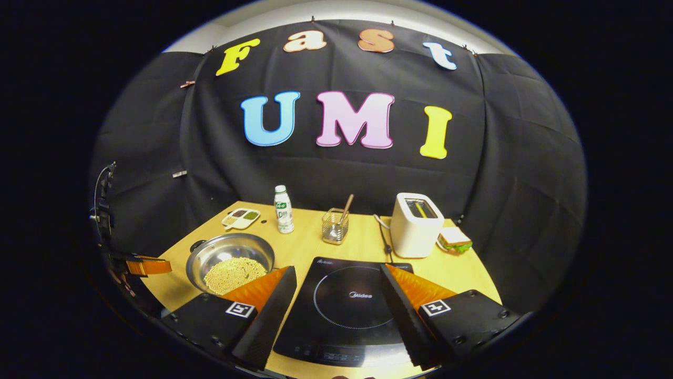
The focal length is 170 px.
- range to the spot at pixel (377, 292): 0.31 m
- closer to camera (the spot at pixel (431, 199) vs the spot at pixel (348, 295)): The spot at pixel (348, 295)
- the spot at pixel (197, 166) ↔ the spot at pixel (217, 179) distance: 0.19 m
- depth of the spot at pixel (197, 166): 0.79 m
- viewer distance to the spot at pixel (211, 150): 0.78 m
- farther object (the spot at pixel (280, 235) | the spot at pixel (217, 179)): The spot at pixel (217, 179)
- Euclidean the spot at pixel (280, 235)–the spot at pixel (348, 295): 0.40 m
- 3D distance between the spot at pixel (211, 150) and the spot at pixel (377, 292): 1.12 m
